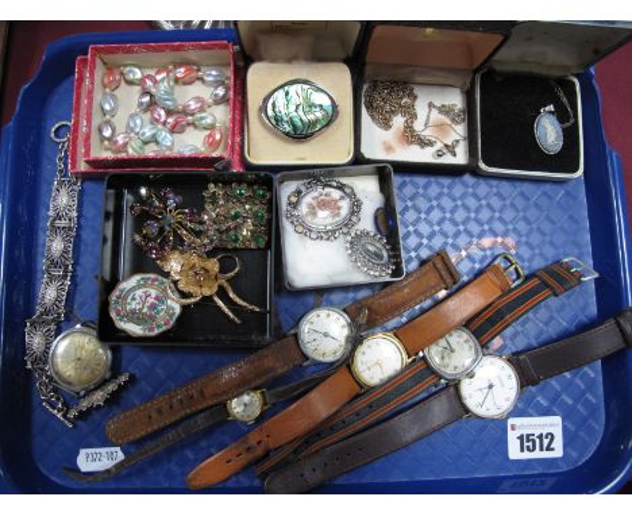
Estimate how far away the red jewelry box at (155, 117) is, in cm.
33.1
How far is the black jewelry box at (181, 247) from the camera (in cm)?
32.2
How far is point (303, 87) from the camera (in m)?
0.328
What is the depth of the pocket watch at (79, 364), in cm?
31.2
